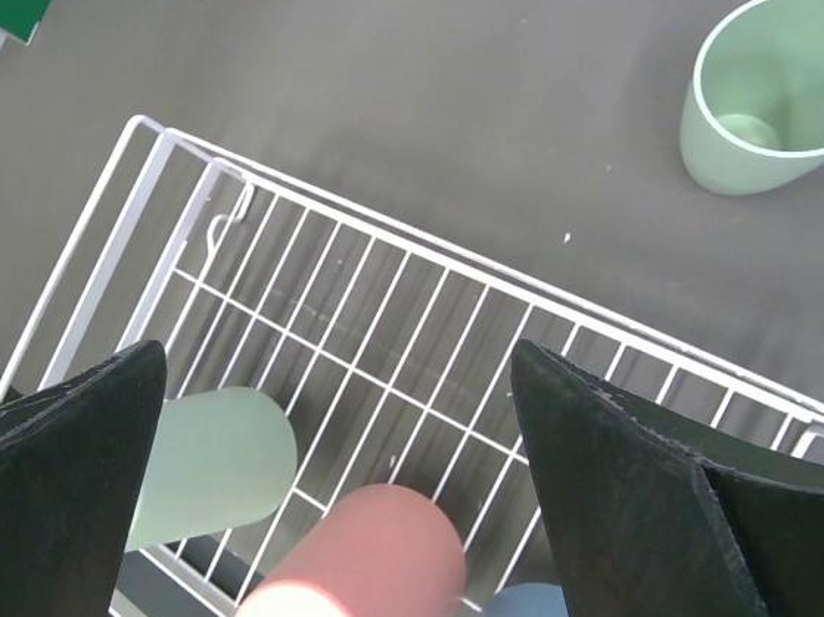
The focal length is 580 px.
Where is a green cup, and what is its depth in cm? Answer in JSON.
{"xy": [753, 114], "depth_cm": 34.1}
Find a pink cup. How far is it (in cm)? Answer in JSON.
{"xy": [383, 557], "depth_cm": 25.4}
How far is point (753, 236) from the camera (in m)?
0.333
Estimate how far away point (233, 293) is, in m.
0.449
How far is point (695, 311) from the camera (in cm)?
33.7
